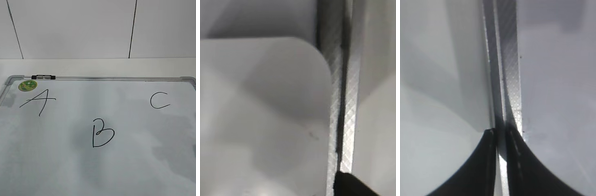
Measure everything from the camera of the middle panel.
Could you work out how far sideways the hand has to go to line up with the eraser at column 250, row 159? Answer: Left by 2 millimetres.
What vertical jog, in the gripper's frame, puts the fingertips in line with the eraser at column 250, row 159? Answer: Up by 18 millimetres.
